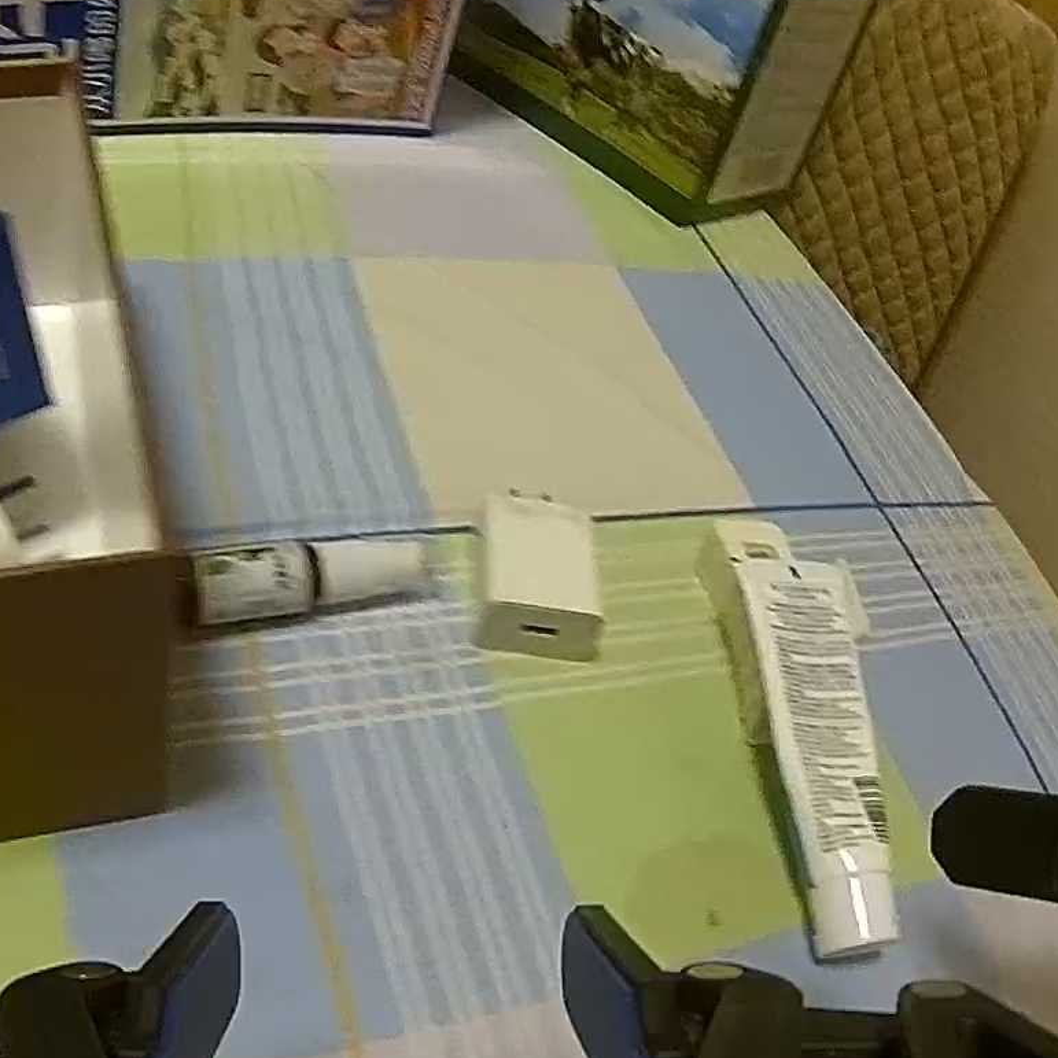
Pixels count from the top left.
**Which word wrongly describes where the white tube located at (807, 725) is relative to the small bottle located at (313, 581), left or right?
A. left
B. right**
A.

**With sorted(objs, key=lambda o: -o.x), would the white tube located at (807, 725) appear before or after a detection at the image's centre column?
A. after
B. before**
B.

**Approaching the small bottle located at (313, 581) to sweep it apart from the white charger located at (539, 594): come at it from the left or right, in camera terms?
A. left
B. right**
B.

